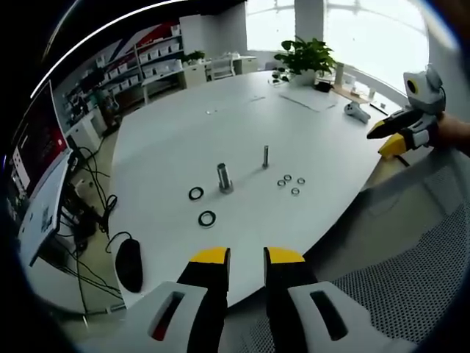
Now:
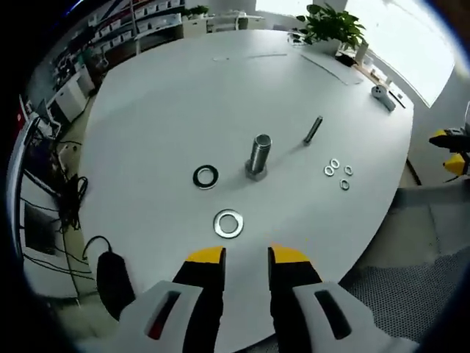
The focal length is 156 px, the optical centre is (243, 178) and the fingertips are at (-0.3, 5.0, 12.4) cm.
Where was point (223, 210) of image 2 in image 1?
[205, 212]
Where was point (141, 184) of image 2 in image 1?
[154, 201]
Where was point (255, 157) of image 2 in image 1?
[221, 178]
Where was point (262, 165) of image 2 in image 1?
[227, 183]
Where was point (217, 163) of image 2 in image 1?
[203, 184]
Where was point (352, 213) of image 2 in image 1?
[302, 212]
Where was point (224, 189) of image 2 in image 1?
[206, 200]
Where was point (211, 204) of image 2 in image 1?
[198, 209]
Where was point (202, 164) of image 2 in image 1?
[194, 186]
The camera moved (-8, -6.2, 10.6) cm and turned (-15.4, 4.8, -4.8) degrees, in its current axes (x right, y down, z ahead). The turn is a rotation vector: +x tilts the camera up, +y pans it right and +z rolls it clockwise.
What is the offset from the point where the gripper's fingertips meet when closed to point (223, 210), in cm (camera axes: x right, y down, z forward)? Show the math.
Match in image 1: (205, 212)
Lens distortion: small
Without the rotation = (205, 212) rotated by (15.4, -4.8, 4.8) degrees = (191, 166)
Parallax in y = 166 - 210 = -44 px
Pixels from centre = 166 - 178 = -12 px
Depth = (focal length × move down - pixels from centre × move ahead) / parallax = (156 × (-6.2) - (-12) × 10.6) / (-44) = (-967.2 - (-127.2)) / (-44) = -840 / (-44) = 19.1 cm
Right of the camera ≈ -2.5 cm
Down from the camera ≈ 4.1 cm
Offset = (right, down, depth) - fingertips = (-2.5, 4.1, 19.1) - (-0.3, 5.0, 12.4) = (-2.2, -0.9, 6.7) cm
Between the fingers? no
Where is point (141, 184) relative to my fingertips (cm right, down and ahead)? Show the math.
Match in image 1: (154, 201)
Lens distortion: noticeable, but triangulation still works here
Without the rotation = (154, 201) rotated by (15.4, -4.8, 4.8) degrees = (135, 150)
Parallax in y = 150 - 184 = -34 px
Pixels from centre = 150 - 178 = -28 px
Depth = (focal length × move down - pixels from centre × move ahead) / parallax = (156 × (-6.2) - (-28) × 10.6) / (-34) = (-967.2 - (-296.8)) / (-34) = -670.4 / (-34) = 19.7 cm
Right of the camera ≈ -15.4 cm
Down from the camera ≈ 1.0 cm
Offset = (right, down, depth) - fingertips = (-15.4, 1.0, 19.7) - (-0.3, 5.0, 12.4) = (-15.1, -4.0, 7.3) cm
Between the fingers? no
